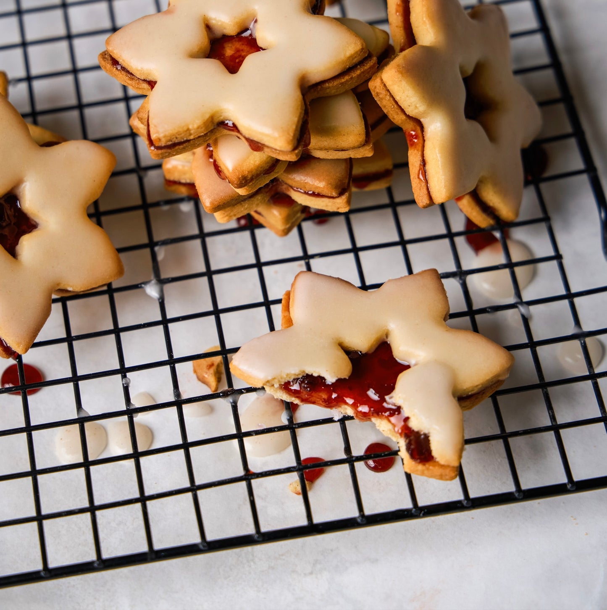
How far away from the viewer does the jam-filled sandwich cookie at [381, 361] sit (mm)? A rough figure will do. 256 millimetres
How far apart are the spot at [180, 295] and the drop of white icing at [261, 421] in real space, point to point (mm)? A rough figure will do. 48 millimetres
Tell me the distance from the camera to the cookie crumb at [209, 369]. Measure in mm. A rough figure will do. 289 millimetres
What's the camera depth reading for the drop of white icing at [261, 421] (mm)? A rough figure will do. 287 millimetres
